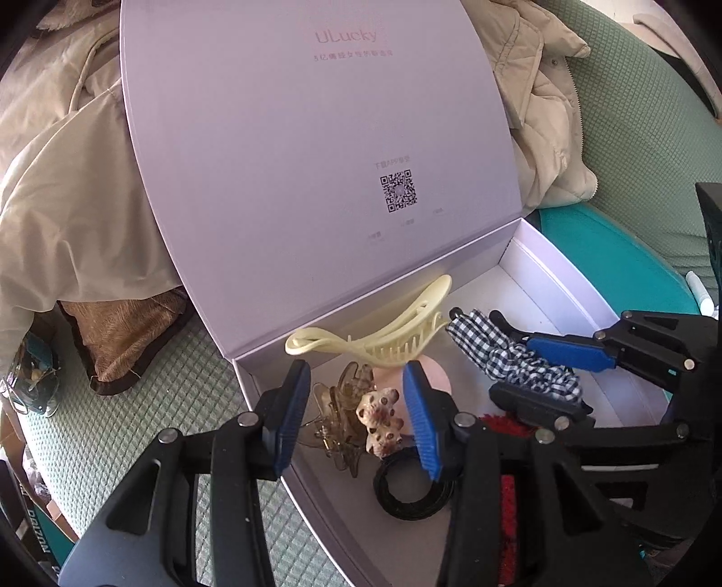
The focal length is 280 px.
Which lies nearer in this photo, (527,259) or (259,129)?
(259,129)

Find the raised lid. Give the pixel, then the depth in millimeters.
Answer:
(315, 158), 113 millimeters

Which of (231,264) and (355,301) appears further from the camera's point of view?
(355,301)

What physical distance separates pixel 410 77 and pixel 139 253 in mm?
169

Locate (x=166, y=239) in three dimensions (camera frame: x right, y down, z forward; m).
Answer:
(-0.081, -0.022, 0.096)

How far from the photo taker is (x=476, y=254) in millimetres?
185

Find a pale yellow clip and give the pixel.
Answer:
[384,342]

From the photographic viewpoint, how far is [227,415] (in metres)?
0.161

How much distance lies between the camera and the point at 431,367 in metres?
0.157

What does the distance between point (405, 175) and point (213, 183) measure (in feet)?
0.305

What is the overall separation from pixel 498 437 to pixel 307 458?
0.118 m

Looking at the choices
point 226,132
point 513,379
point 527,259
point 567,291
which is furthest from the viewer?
point 527,259

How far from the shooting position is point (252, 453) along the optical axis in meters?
0.068

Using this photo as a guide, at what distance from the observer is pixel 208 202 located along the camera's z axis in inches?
3.94

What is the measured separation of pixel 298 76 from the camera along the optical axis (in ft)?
0.319

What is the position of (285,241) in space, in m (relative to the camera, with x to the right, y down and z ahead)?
(-0.031, -0.022, 0.119)

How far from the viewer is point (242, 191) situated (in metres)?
0.105

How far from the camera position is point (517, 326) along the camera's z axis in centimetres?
19.4

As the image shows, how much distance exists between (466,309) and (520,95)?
0.240 metres

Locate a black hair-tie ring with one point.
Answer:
(410, 496)
